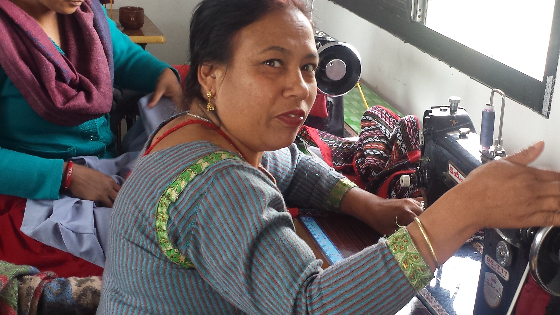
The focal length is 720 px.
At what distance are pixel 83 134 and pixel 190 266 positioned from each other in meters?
1.39

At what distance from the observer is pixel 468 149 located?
1.35 m

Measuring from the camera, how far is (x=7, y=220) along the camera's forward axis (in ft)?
6.91

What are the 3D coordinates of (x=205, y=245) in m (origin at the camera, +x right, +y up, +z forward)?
(-0.10, -0.13, 1.03)

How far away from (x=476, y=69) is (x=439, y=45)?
0.77ft

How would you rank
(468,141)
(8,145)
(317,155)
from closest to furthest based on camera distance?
(468,141) → (317,155) → (8,145)

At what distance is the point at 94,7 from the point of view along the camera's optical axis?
2.56 m

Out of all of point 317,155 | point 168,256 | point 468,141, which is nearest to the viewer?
point 168,256

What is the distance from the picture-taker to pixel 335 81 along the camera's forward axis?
1.89 metres

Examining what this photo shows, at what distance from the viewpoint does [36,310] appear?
1.35m

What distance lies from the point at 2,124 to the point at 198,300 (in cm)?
131

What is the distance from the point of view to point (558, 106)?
157 cm

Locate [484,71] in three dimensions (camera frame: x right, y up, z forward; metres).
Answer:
(0.53, 0.22, 1.84)

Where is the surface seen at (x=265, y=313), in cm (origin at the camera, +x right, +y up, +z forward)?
(-2, -22, 99)

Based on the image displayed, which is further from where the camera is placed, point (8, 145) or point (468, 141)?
point (8, 145)

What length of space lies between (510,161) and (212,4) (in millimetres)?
596

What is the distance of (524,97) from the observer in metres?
1.68

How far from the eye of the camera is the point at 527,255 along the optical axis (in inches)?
39.2

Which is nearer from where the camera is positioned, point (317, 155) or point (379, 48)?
point (317, 155)

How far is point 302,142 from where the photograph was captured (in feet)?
5.77

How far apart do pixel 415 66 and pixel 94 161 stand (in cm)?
105

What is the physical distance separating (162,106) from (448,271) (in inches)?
58.0

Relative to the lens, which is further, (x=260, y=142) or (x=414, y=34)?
(x=414, y=34)
